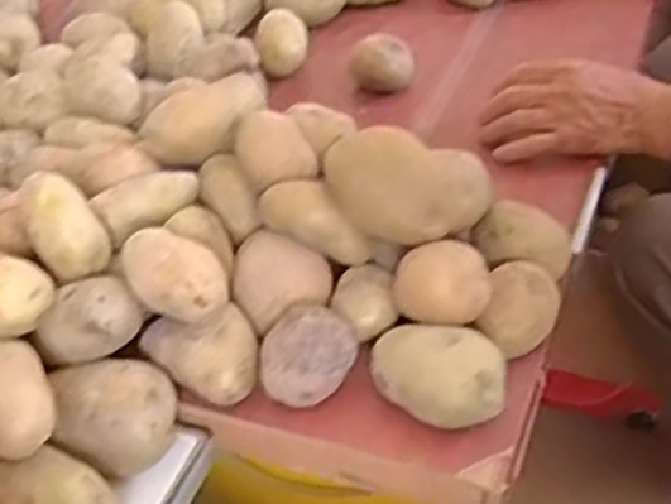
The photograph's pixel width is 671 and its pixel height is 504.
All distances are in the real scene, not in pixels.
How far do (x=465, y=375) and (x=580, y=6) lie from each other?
557 millimetres

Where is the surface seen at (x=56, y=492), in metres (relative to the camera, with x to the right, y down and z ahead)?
(-0.147, 0.127, 0.501)

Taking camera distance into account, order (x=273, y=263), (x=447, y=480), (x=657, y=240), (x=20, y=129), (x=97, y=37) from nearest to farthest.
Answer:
(x=447, y=480) → (x=273, y=263) → (x=657, y=240) → (x=20, y=129) → (x=97, y=37)

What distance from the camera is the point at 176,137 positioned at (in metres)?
0.678

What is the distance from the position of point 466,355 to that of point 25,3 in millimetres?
637

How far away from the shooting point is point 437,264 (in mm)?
576

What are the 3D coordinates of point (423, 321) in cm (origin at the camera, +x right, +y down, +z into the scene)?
(5.5, 4.3, 58.6)

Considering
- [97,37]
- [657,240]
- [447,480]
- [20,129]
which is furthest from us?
[97,37]

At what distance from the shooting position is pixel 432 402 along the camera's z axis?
1.787 feet

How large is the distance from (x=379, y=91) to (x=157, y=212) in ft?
0.950

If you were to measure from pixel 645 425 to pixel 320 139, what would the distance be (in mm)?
561

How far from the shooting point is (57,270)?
23.23 inches

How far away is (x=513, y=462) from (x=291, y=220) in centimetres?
20.7

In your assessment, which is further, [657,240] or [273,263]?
[657,240]

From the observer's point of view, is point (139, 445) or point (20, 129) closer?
point (139, 445)

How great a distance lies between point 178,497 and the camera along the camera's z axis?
567mm

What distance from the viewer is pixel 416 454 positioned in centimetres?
55.6

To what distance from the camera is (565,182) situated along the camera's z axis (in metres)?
0.742

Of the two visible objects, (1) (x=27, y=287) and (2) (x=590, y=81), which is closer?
(1) (x=27, y=287)

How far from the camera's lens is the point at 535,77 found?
74.7 cm

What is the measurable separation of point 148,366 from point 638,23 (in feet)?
1.958

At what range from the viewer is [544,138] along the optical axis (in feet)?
2.446

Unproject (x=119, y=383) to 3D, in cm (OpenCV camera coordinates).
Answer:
(-12.6, 7.7, 55.5)
